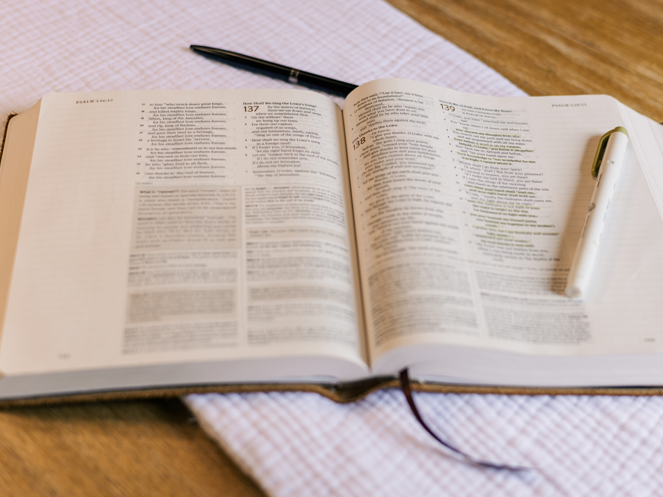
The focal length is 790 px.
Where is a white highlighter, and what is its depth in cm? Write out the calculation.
Pixel: (597, 207)
Endpoints: (573, 297), (619, 127)
Apparent size = √((619 − 573)² + (297 − 127)²) = 176 px
Real size ≈ 8.7 cm
Depth = focal length × real size ÷ apparent size = 790 × 8.7 ÷ 176 = 39.1 cm
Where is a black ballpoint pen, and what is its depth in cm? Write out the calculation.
Pixel: (276, 70)
Endpoints: (190, 47), (350, 91)
Apparent size = √((350 − 190)² + (91 − 47)²) = 166 px
Real size ≈ 9.9 cm
Depth = focal length × real size ÷ apparent size = 790 × 9.9 ÷ 166 = 47.1 cm
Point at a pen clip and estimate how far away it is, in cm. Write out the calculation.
Pixel: (602, 149)
Endpoints: (591, 175), (618, 126)
Apparent size = √((618 − 591)² + (175 − 126)²) = 56 px
Real size ≈ 2.9 cm
Depth = focal length × real size ÷ apparent size = 790 × 2.9 ÷ 56 = 40.9 cm
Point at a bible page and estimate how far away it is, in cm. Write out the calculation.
Pixel: (185, 234)
Endpoints: (18, 247), (351, 222)
Apparent size = √((351 − 18)² + (247 − 222)²) = 334 px
Real size ≈ 15.6 cm
Depth = focal length × real size ÷ apparent size = 790 × 15.6 ÷ 334 = 36.9 cm
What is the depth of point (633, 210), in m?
0.393
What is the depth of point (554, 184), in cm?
40.3
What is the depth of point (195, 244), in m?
0.363
